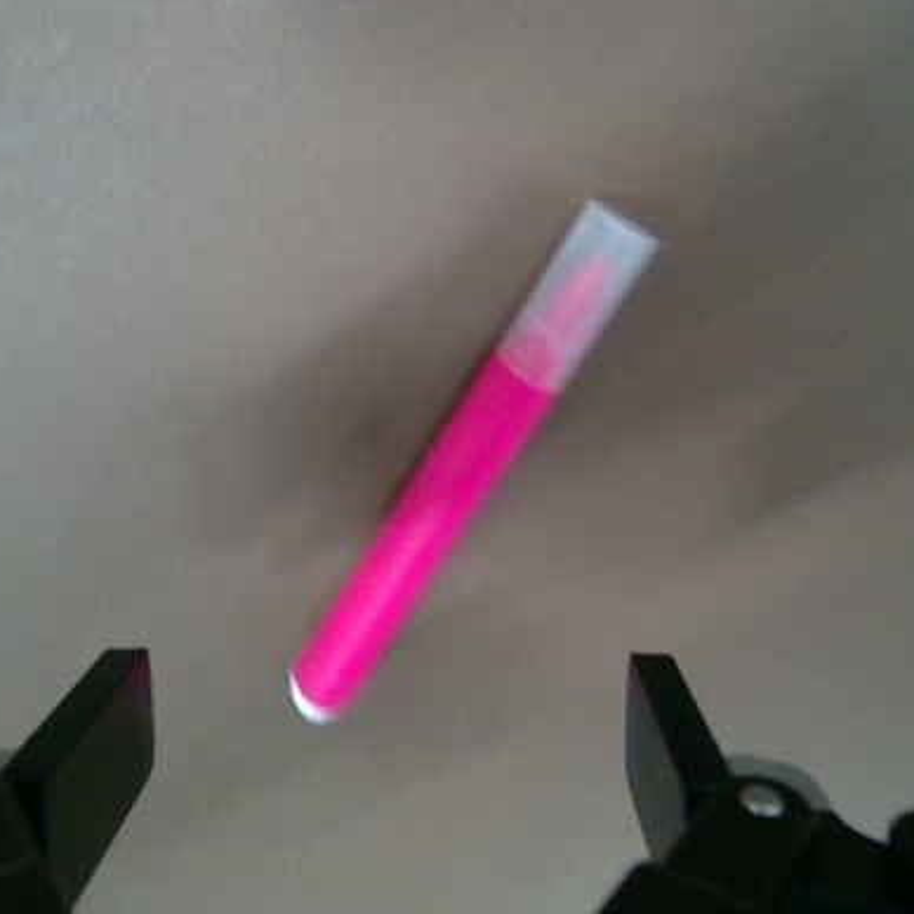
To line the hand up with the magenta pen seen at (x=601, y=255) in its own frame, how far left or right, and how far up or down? right by 40 mm, up by 76 mm
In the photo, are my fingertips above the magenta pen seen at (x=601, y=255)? no
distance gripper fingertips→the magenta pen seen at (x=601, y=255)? 90 mm
